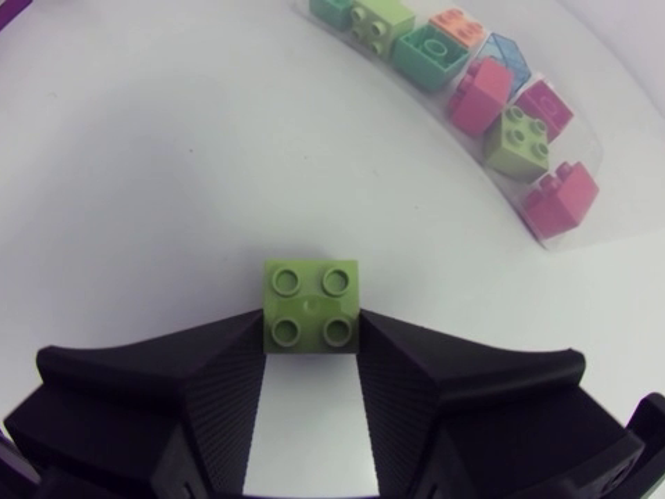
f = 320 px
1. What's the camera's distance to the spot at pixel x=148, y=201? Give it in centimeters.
12.9 cm from the camera.
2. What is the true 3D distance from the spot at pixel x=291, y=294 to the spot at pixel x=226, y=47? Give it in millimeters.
Looks like 159 mm.
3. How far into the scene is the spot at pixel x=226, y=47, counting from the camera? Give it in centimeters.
Roughly 15.7 cm.
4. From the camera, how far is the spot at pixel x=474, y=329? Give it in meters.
Somewhere near 0.129 m.
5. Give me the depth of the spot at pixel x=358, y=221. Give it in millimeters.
It's roughly 136 mm from the lens.
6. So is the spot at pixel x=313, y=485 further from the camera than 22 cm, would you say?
No
